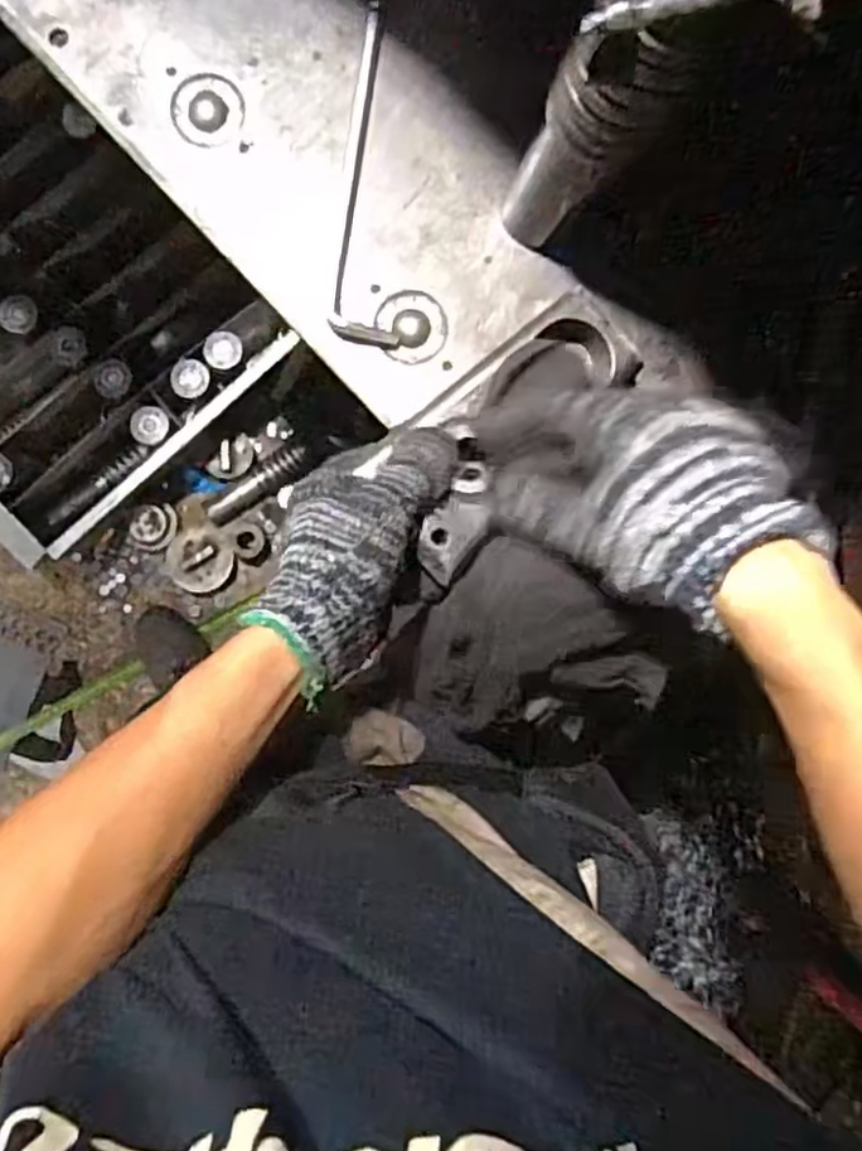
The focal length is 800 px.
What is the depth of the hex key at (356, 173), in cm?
46.1
